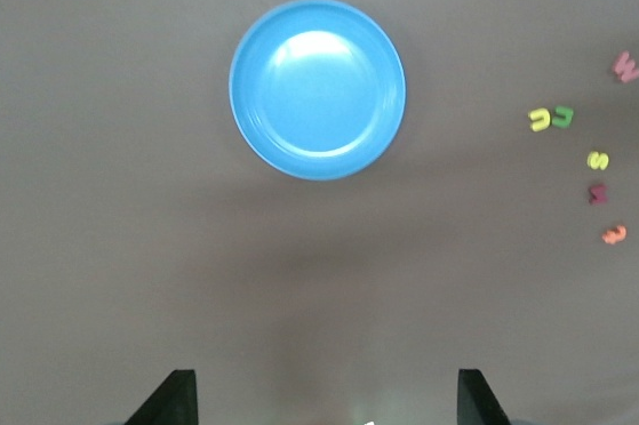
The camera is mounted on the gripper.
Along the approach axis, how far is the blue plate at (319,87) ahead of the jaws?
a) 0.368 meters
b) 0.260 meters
a
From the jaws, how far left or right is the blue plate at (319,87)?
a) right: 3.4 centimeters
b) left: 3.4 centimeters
b
